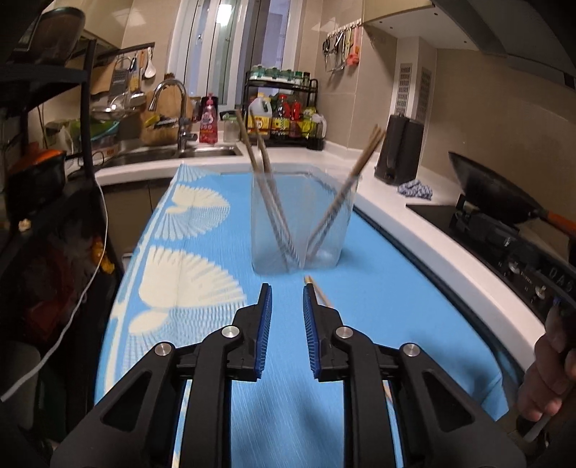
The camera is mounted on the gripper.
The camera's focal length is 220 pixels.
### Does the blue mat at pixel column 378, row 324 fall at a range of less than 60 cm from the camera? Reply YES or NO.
YES

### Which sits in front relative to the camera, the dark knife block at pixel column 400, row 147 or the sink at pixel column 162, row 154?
The nearer one is the dark knife block.

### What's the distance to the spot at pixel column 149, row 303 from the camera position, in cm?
Roughly 23.0 cm from the viewpoint.

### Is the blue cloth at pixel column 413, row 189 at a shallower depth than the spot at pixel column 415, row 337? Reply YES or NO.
NO

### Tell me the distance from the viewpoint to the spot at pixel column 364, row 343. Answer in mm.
Around 69 mm.

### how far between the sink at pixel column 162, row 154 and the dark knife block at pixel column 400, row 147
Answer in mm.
1032 mm

